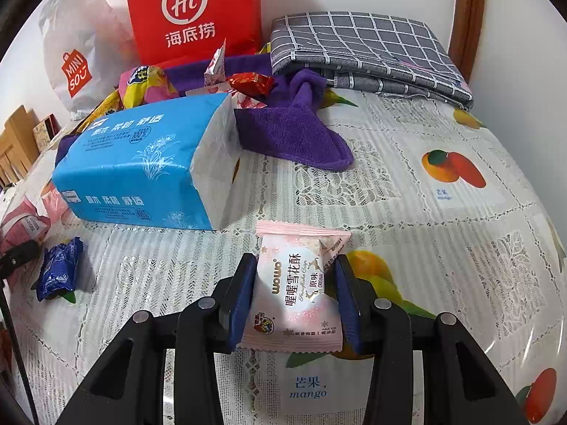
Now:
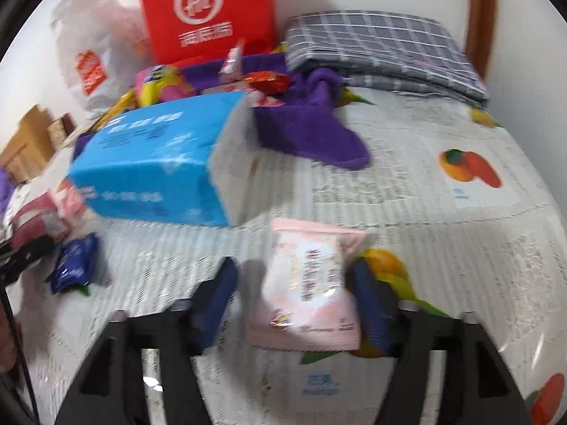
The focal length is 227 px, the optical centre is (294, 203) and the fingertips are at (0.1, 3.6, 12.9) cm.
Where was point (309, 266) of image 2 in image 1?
[292, 270]
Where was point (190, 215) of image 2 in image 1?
[172, 219]
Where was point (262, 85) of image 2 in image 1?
[245, 86]
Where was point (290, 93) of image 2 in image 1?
[272, 94]
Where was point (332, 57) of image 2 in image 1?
[316, 59]
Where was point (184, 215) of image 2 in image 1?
[166, 220]
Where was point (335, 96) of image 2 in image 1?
[318, 98]
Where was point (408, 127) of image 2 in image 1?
[391, 128]
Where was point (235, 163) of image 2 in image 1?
[217, 166]
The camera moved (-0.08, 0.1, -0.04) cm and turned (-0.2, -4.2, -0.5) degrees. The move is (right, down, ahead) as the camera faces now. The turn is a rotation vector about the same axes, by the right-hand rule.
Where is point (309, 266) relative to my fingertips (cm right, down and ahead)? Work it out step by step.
Same point in image 1: (292, 270)
Lens distortion: small
Without the rotation = (292, 270) rotated by (0.2, 4.2, 0.5) degrees = (308, 269)
Disparity in y = 269 - 266 = 3 px, too small to triangulate
Estimated depth: about 10.7 cm
Right of the camera = (x - centre x) * depth / focal length = (309 - 294) * 10.7 / 227 = 0.7 cm
Down from the camera = (y - centre y) * depth / focal length = (266 - 203) * 10.7 / 227 = 3.0 cm
From the fingertips = (right, down, depth) - fingertips = (0.7, 3.0, 10.7) - (0.1, 3.6, 12.9) = (0.6, -0.6, -2.2) cm
Between the fingers? maybe
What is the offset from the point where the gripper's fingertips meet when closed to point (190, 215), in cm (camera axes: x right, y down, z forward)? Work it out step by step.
Same point in image 1: (172, 219)
Lens distortion: too large to triangulate
Estimated depth: about 13.6 cm
Right of the camera: about -6.8 cm
Down from the camera: about 0.8 cm
From the fingertips = (right, down, depth) - fingertips = (-6.8, 0.8, 13.6) - (0.1, 3.6, 12.9) = (-6.9, -2.8, 0.7) cm
Between the fingers? no
